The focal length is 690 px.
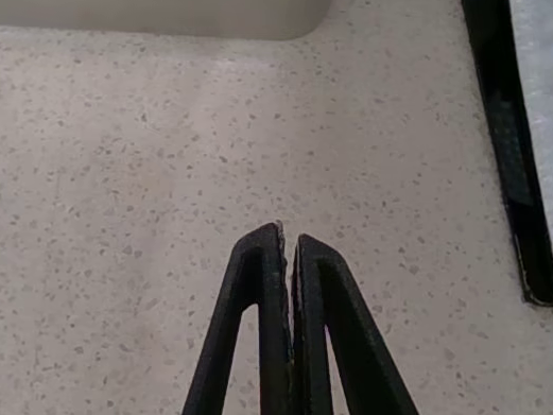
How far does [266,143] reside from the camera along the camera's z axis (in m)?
0.349

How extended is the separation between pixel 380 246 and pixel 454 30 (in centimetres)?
14.6

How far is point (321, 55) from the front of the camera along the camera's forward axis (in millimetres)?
383

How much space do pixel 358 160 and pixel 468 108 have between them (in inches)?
2.65

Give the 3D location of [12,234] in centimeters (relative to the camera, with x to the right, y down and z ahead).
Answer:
(-12.4, 1.2, 31.3)

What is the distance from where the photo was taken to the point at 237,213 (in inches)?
12.84

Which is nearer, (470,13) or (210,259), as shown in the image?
(210,259)

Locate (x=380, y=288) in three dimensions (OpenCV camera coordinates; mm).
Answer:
(46, 37, 310)

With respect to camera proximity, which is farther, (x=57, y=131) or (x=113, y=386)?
(x=57, y=131)

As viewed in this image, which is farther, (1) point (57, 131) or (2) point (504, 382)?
(1) point (57, 131)

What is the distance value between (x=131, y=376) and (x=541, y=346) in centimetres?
17.6

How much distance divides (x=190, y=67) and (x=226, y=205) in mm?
89

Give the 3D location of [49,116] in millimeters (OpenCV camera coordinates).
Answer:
(-117, -47, 351)

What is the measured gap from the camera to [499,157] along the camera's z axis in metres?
0.348

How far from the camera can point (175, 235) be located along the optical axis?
31.9cm

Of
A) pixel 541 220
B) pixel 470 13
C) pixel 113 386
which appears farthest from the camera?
pixel 470 13

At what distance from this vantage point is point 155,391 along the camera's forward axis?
0.916ft

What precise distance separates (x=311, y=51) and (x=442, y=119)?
0.079m

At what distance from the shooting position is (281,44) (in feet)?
1.266

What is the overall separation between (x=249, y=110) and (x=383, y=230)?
9.4cm

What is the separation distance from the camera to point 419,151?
352 mm

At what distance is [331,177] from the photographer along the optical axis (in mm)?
341

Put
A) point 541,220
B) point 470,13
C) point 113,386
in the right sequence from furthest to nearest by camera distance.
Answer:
point 470,13 > point 541,220 > point 113,386
